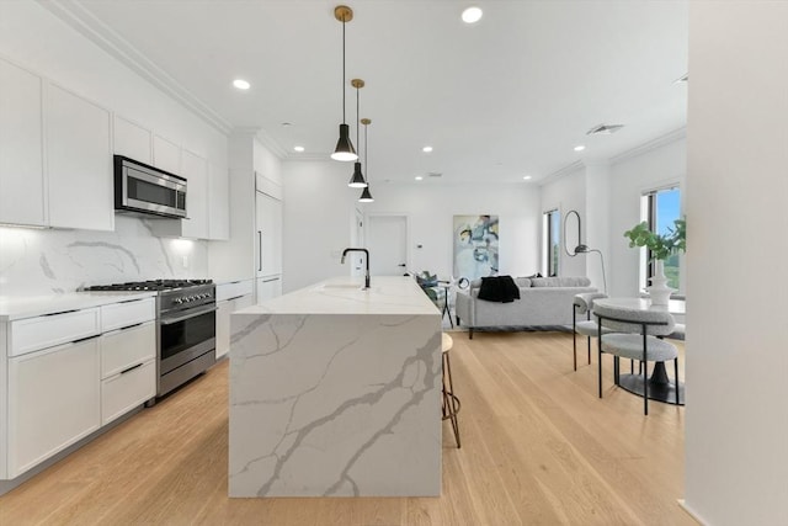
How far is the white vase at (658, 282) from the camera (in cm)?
278.7
